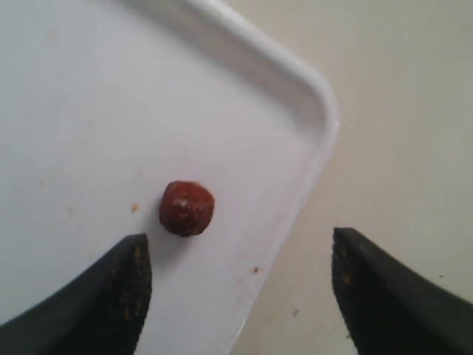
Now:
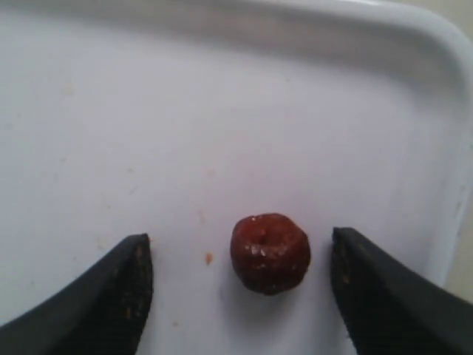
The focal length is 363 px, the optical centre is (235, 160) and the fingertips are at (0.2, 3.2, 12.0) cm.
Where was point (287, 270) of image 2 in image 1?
[201, 220]
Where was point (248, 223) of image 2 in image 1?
[179, 185]
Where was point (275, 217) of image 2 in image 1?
[195, 185]
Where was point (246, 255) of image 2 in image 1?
[176, 206]
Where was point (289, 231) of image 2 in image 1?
[205, 195]
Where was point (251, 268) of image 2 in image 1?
[178, 215]
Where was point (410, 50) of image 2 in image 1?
[297, 94]
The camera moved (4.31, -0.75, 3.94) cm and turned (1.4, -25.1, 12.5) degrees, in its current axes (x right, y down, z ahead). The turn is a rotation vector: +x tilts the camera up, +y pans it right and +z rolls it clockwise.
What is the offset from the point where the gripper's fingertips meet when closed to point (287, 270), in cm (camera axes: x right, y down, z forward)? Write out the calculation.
Match in image 1: (201, 220)
Lens distortion: small
With the camera's turn undone = (201, 220) rotated by (-1.4, 25.1, -12.5) degrees = (381, 222)
Shift in x = 381 - 287 = 94 px
Pixels from centre = 381 - 235 = 146 px
Depth = (focal length * move right - pixels from centre * move ahead) / shift = (363 * 4.31 - 146 * 3.94) / 94 = (1564.53 - 575.24) / 94 = 989.29 / 94 = 10.5 cm
Right of the camera = (x - centre x) * depth / focal length = (287 - 235) * 10.5 / 363 = 1.5 cm
Down from the camera = (y - centre y) * depth / focal length = (270 - 160) * 10.5 / 363 = 3.2 cm
Offset = (right, down, depth) - fingertips = (1.5, 3.2, 10.5) - (0.2, 3.2, 12.0) = (1.3, 0.0, -1.5) cm
Between the fingers? yes
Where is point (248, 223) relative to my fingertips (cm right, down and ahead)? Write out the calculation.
Match in image 1: (179, 185)
Lens distortion: small
With the camera's turn undone = (179, 185) rotated by (-1.4, 25.1, -12.5) degrees = (348, 189)
Shift in x = 348 - 248 = 100 px
Pixels from centre = 348 - 235 = 113 px
Depth = (focal length * move right - pixels from centre * move ahead) / shift = (363 * 4.31 - 113 * 3.94) / 100 = (1564.53 - 445.22) / 100 = 1119.31 / 100 = 11.2 cm
Right of the camera = (x - centre x) * depth / focal length = (248 - 235) * 11.2 / 363 = 0.4 cm
Down from the camera = (y - centre y) * depth / focal length = (223 - 160) * 11.2 / 363 = 1.9 cm
Offset = (right, down, depth) - fingertips = (0.4, 1.9, 11.2) - (0.2, 3.2, 12.0) = (0.2, -1.3, -0.8) cm
Between the fingers? maybe
